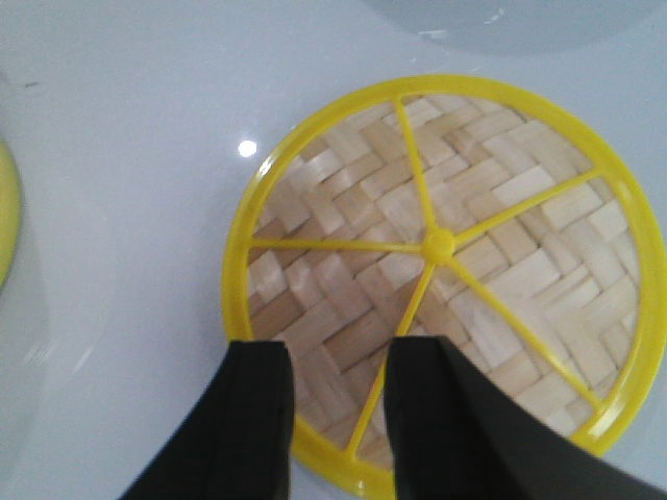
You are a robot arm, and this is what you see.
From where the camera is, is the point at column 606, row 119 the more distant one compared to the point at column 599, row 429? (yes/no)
Yes
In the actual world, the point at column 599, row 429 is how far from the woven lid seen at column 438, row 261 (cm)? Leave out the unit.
10.1
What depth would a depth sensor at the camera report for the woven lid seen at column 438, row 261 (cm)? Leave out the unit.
23.6
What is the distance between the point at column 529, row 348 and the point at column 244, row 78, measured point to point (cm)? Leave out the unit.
23.1
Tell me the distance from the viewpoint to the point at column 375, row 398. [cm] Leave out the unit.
23.1
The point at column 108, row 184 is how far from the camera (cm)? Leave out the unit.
31.3
